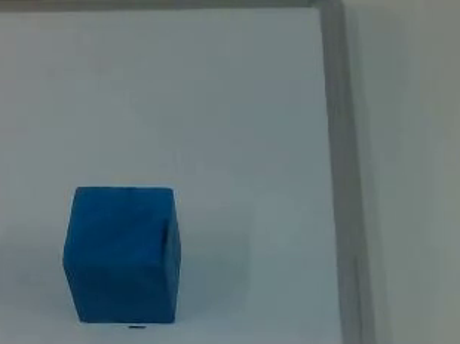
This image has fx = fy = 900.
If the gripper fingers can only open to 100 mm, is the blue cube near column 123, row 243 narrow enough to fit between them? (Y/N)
Y
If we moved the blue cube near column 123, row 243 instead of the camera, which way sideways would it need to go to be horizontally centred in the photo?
right
